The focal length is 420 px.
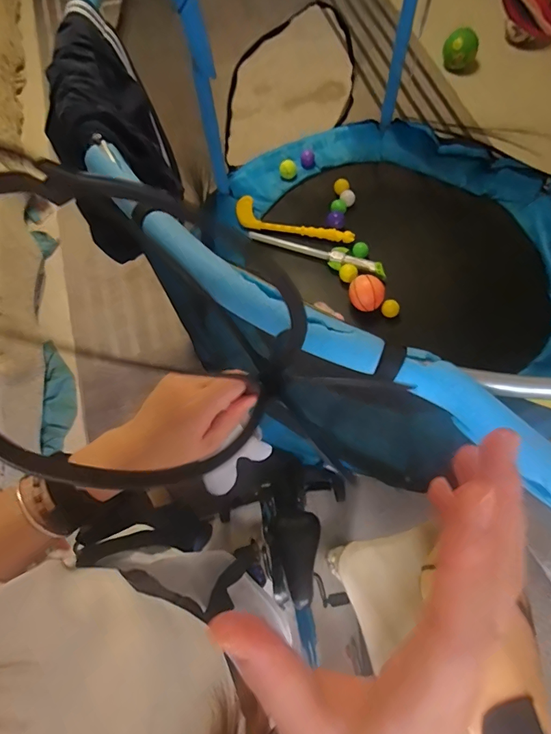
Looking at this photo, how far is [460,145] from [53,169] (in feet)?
5.818

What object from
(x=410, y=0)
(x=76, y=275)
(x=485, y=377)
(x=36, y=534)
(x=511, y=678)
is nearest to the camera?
(x=36, y=534)

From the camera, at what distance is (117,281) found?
1.747 m

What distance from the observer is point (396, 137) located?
5.133 ft

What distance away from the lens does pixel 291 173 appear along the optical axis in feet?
5.006

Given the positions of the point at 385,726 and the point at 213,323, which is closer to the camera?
the point at 385,726

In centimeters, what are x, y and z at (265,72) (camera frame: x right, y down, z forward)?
(-4.3, -129.0, 181.7)

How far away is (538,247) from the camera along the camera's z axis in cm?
134.6

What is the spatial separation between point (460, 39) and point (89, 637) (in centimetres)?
255.6

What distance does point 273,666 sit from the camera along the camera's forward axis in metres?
0.142

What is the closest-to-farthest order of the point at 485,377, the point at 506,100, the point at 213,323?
the point at 485,377 < the point at 213,323 < the point at 506,100

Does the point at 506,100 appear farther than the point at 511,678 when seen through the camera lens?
Yes

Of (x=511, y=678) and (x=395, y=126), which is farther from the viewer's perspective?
(x=395, y=126)

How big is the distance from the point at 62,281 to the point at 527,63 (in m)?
2.463

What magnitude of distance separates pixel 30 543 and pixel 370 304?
110.1 centimetres

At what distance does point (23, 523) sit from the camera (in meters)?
0.348

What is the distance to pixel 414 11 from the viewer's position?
1230 millimetres

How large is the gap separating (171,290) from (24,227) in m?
1.218

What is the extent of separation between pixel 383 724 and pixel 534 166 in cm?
182.6

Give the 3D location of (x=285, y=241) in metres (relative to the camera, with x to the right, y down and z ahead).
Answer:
(0.035, -0.439, 1.453)

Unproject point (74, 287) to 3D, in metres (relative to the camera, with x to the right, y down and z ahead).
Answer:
(-0.864, -0.343, 1.789)

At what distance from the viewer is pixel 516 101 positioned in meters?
2.201

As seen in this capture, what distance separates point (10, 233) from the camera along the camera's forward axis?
5.160 ft
